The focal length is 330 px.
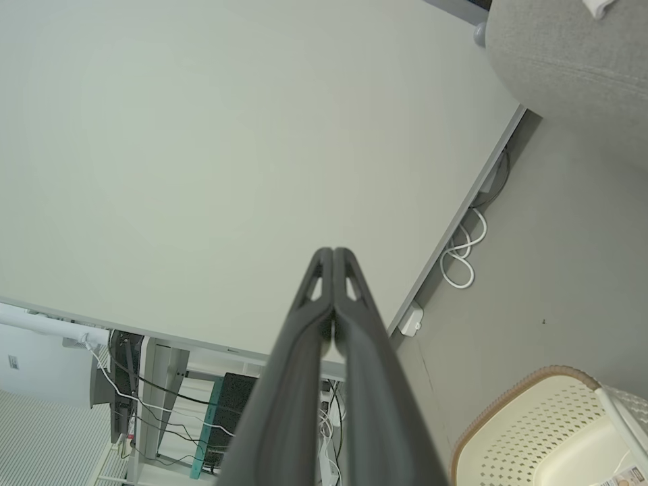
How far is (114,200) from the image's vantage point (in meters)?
0.726

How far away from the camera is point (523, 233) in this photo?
657 mm

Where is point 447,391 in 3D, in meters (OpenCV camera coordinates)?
(0.287, 0.347, 0.755)

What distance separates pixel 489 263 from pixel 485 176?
19.9cm

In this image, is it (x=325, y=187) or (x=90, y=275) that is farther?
(x=90, y=275)

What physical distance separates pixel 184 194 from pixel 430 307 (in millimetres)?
695

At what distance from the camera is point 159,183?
2.332ft

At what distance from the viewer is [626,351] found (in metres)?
0.422

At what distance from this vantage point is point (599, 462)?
403mm

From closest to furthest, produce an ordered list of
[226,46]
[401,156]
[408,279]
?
[226,46] < [401,156] < [408,279]

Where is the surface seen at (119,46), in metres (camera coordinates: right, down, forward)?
(-0.364, -0.348, 0.578)

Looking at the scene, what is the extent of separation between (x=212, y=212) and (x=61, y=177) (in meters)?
0.315

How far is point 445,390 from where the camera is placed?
76.0 cm

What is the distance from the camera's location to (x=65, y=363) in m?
1.676

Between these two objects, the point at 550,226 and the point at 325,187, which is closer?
the point at 550,226

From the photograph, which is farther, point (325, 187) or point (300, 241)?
point (300, 241)

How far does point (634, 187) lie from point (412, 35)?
44.5cm

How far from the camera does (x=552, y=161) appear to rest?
63.1cm

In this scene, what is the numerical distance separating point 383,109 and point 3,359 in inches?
87.71

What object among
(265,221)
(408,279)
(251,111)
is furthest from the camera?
(408,279)

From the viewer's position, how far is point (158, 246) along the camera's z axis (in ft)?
2.588

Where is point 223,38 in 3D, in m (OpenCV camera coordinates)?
(-0.179, -0.363, 0.578)

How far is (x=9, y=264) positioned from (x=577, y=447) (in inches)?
47.34
